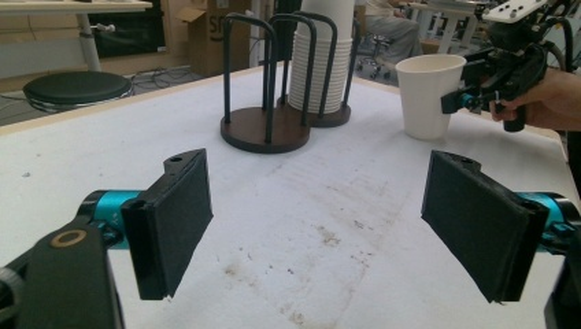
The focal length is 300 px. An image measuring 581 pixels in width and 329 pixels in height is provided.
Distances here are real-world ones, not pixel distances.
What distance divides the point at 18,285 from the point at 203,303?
12.7 cm

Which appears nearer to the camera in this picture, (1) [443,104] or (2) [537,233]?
(2) [537,233]

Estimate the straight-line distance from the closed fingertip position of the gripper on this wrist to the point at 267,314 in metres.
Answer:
0.099

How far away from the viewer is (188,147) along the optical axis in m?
0.320

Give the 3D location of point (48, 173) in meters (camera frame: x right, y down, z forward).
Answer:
(-0.213, 0.008, 0.259)

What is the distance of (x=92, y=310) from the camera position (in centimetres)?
4.4

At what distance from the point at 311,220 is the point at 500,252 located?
17.5 cm

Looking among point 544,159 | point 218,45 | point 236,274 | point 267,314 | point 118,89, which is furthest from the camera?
point 218,45

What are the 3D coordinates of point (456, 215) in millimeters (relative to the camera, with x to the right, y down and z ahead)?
(49, 15, 87)

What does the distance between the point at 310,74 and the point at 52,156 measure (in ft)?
0.891

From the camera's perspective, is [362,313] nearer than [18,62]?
Yes

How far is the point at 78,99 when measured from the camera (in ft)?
3.111

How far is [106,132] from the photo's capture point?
331 mm

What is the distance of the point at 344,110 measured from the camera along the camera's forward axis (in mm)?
424

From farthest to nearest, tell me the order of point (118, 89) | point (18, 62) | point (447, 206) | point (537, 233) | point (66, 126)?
point (18, 62), point (118, 89), point (66, 126), point (447, 206), point (537, 233)

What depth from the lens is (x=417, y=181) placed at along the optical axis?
11.96 inches

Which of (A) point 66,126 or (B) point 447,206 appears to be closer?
(B) point 447,206

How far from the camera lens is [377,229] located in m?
0.238

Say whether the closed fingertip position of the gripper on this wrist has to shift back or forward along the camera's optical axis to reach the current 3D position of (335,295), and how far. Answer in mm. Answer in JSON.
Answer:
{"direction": "forward", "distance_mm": 70}

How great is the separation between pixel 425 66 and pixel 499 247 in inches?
14.84

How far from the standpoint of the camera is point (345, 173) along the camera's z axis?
0.304 metres

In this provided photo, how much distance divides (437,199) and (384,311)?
11.0 centimetres

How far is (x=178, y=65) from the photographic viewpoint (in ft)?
9.358

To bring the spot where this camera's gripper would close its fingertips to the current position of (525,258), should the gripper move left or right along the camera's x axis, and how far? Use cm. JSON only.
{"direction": "right", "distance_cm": 4.3}

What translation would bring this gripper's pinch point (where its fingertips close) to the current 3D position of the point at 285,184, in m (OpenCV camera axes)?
(-0.014, 0.011, 0.166)

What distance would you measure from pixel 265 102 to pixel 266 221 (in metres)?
0.203

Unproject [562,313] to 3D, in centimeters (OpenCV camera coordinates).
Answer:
(5.6, 3.1, 6.2)
